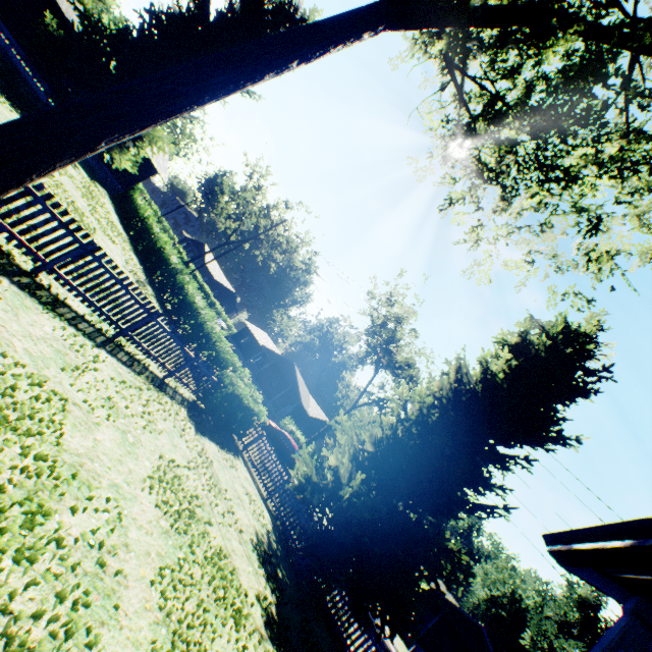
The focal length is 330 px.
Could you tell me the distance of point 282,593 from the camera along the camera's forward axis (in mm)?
8984

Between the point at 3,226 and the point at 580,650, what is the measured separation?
59.8m

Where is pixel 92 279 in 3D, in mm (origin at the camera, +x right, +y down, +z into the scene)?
(-5536, -1098, 7719)

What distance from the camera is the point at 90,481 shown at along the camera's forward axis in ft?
15.6

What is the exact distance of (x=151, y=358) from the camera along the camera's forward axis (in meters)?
11.0

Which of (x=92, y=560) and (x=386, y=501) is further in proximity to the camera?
(x=386, y=501)

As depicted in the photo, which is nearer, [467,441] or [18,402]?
[18,402]

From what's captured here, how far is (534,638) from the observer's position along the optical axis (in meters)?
38.0

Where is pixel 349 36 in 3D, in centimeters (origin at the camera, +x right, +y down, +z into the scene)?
(44, -531, 598)

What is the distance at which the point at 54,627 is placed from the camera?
3045 mm

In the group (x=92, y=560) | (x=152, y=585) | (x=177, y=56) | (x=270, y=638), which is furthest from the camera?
(x=177, y=56)

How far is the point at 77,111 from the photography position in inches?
175

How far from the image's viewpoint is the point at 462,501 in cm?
1045

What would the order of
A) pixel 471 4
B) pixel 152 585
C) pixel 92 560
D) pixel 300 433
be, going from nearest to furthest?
pixel 92 560 < pixel 152 585 < pixel 471 4 < pixel 300 433

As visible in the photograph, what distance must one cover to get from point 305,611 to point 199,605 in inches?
253

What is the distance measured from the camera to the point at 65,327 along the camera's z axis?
22.0ft

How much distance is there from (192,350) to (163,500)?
5.54 meters

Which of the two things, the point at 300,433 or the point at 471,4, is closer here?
the point at 471,4

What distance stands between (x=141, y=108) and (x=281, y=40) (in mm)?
2601

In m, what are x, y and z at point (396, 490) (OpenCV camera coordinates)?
(2.73, 6.33, 12.55)

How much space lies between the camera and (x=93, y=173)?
26312mm

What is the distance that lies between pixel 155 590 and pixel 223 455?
7533 mm

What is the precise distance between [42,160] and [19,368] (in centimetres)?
298
